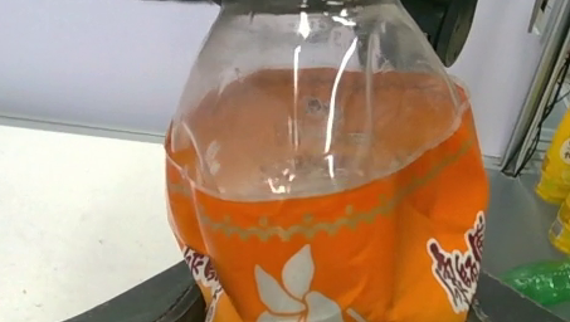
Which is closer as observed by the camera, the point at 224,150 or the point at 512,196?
the point at 224,150

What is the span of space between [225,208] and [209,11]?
82.9 cm

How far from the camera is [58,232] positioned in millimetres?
772

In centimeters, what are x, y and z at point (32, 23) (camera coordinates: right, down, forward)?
(-39.4, -21.7, 92.0)

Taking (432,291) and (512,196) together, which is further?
(512,196)

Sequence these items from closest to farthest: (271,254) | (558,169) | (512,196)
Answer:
1. (271,254)
2. (558,169)
3. (512,196)

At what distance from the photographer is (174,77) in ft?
3.08

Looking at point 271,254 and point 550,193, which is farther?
point 550,193

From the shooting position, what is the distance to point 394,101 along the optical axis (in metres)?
0.07

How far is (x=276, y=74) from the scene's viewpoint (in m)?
0.07

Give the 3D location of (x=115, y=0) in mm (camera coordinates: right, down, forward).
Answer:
(-255, -244, 873)

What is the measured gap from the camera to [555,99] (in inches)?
32.95

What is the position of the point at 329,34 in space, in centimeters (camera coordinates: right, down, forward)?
(0.6, -1.7, 7.4)

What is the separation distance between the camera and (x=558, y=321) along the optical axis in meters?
0.08

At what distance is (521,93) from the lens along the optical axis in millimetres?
869

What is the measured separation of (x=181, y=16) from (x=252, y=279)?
0.85 m

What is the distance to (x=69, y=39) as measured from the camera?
92.8 centimetres

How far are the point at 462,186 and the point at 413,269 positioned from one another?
0.054ft

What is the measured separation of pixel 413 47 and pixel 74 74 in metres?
0.97

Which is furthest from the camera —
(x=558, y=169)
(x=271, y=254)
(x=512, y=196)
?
(x=512, y=196)

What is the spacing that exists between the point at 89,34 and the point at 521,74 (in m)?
0.70

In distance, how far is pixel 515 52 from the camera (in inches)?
32.70

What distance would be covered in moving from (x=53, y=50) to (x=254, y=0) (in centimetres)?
95.6
